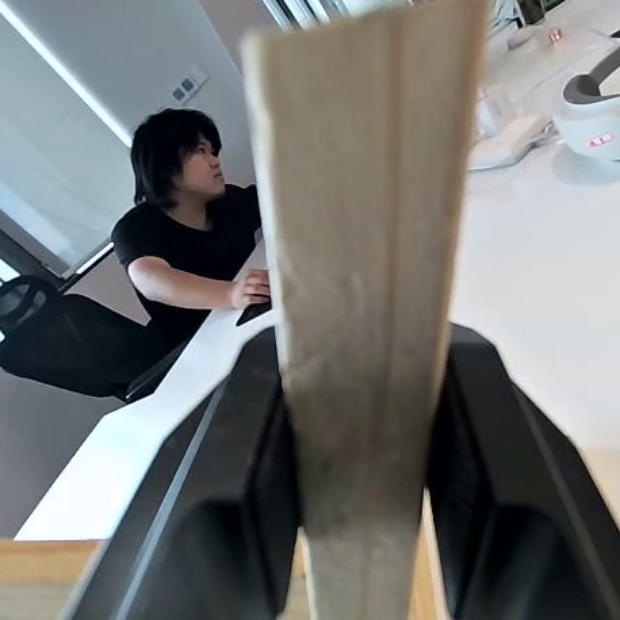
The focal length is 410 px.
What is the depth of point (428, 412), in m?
0.06
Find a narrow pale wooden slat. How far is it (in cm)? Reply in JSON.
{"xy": [359, 102], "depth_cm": 4.8}
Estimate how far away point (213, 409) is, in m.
0.06
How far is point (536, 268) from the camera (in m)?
0.38
